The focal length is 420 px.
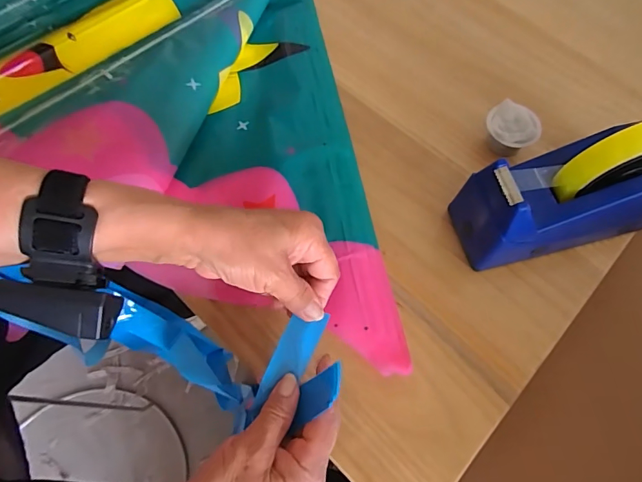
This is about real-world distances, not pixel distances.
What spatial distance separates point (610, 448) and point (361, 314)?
9.93 inches

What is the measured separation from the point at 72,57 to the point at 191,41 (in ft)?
0.42

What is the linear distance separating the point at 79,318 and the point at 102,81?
0.27 m

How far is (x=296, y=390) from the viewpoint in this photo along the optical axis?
0.28 metres

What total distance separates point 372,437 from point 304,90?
1.108 feet

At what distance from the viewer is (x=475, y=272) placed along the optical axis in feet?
1.23

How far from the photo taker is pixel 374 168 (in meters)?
0.42

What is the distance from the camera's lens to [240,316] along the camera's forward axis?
35.8cm

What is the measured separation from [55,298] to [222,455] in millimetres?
136

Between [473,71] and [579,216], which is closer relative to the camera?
[579,216]

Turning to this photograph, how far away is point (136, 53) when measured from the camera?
1.466 feet

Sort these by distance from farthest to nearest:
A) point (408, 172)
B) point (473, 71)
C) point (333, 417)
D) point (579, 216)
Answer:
1. point (473, 71)
2. point (408, 172)
3. point (579, 216)
4. point (333, 417)

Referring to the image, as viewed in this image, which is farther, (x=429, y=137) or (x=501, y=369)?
(x=429, y=137)

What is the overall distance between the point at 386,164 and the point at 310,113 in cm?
9.3

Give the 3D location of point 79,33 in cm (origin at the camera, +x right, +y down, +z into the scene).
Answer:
(-25.7, -22.1, 46.7)

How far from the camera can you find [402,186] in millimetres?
416

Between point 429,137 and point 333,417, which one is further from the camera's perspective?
point 429,137

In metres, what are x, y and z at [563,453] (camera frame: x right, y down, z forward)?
(0.217, 0.189, 0.361)

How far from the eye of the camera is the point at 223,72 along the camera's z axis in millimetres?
447

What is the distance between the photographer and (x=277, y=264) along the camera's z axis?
26.8 centimetres

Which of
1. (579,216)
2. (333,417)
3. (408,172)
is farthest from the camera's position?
(408,172)

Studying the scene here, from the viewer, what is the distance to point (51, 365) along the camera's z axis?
2.811ft

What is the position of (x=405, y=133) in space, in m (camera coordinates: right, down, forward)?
(0.091, -0.115, 0.442)
